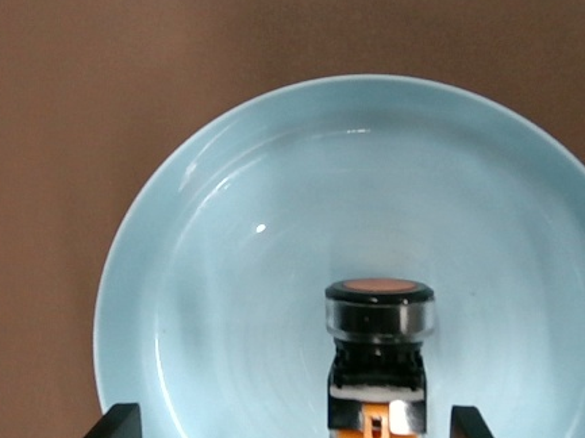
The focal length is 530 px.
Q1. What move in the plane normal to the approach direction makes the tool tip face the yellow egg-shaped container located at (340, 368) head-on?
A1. Not in the image

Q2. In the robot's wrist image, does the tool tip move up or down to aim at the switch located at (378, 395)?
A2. Up

